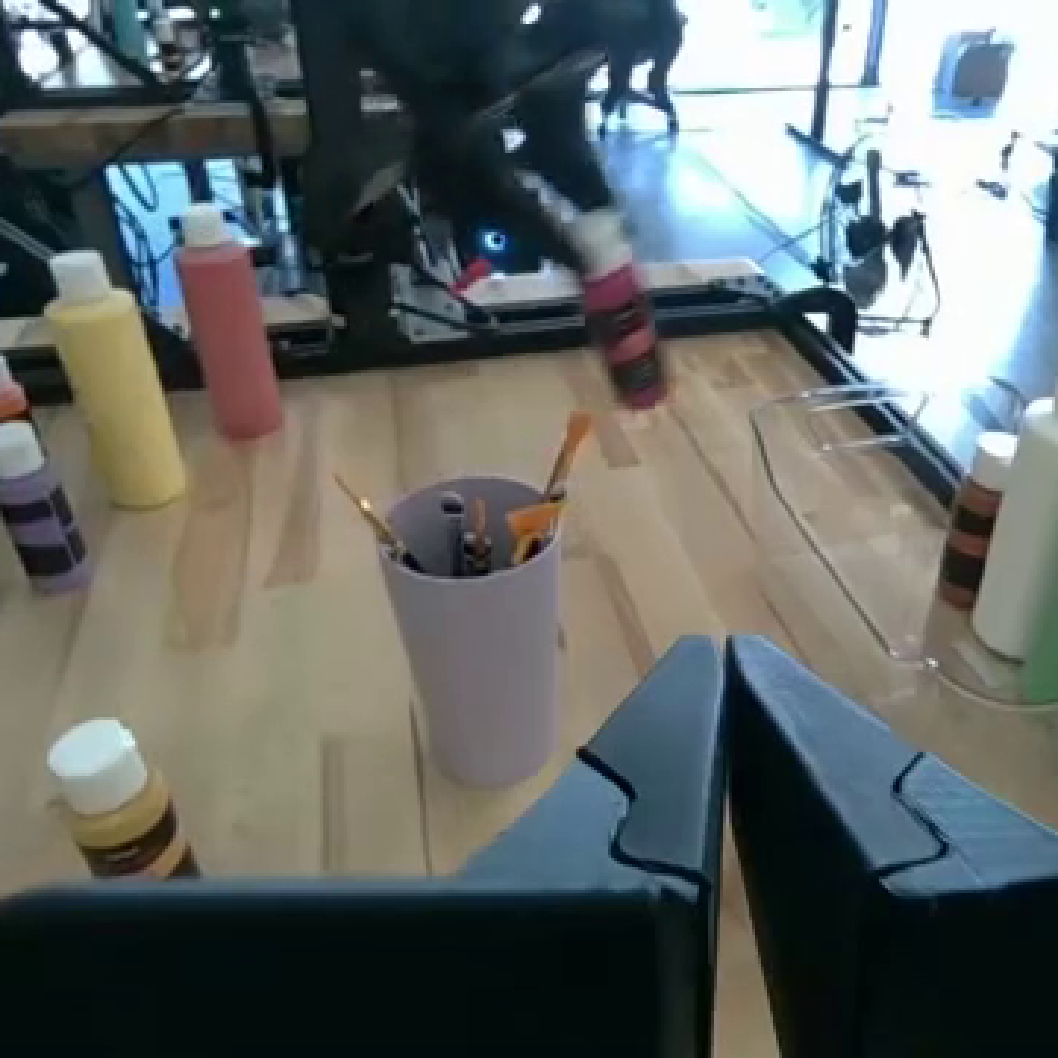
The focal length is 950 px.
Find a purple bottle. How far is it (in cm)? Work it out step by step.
Position in the image: (24, 486)
Edge pixels: (0, 428), (69, 590)
Size in the image = sqrt((69 - 0)^2 + (590 - 428)^2) = 176 px
Physical size ≈ 10.1 cm
Depth = focal length * physical size / size in the image = 950 * 10.1 / 176 = 54.5 cm
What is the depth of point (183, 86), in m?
1.61
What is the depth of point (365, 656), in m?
0.52
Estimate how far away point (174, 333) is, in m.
0.76
